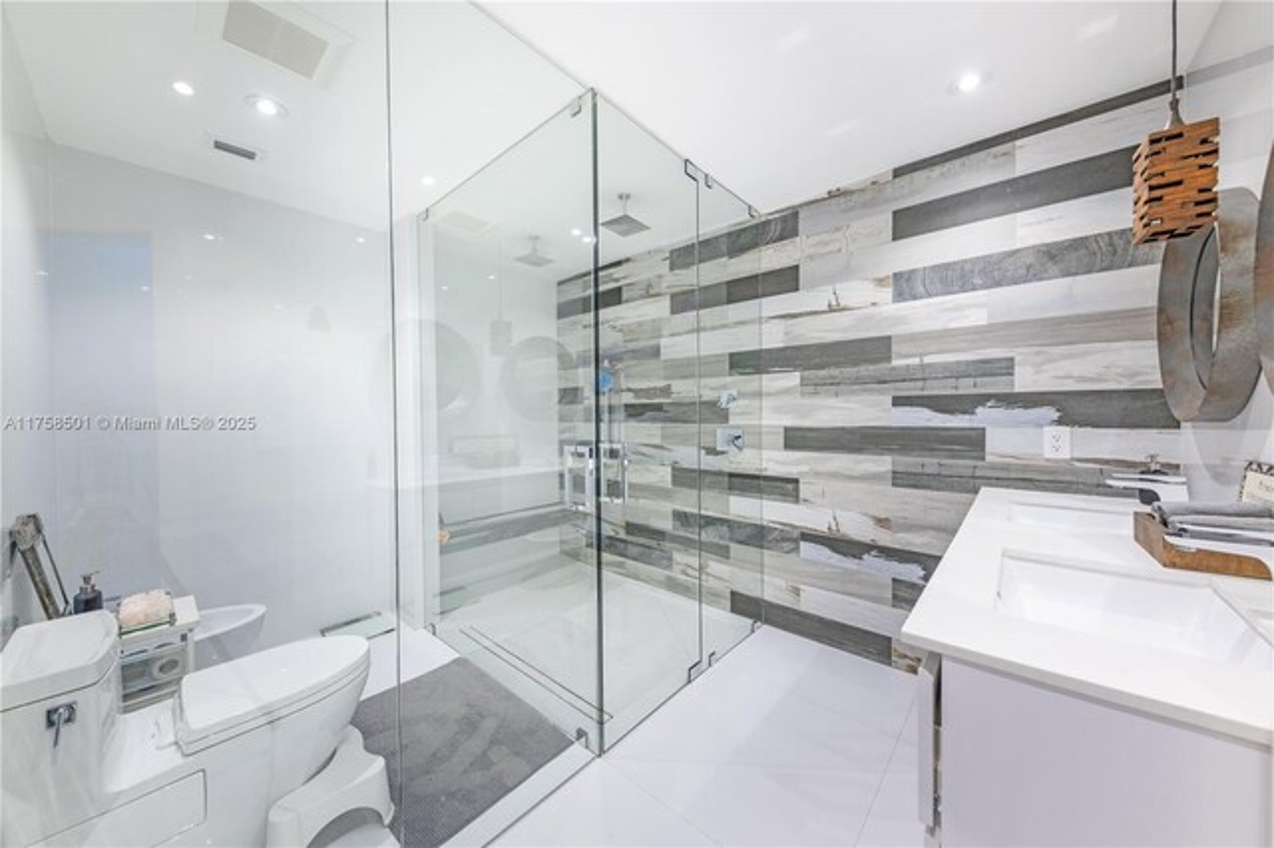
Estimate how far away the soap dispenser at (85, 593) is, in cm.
120.7
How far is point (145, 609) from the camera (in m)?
1.355
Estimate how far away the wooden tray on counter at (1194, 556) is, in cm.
95.2
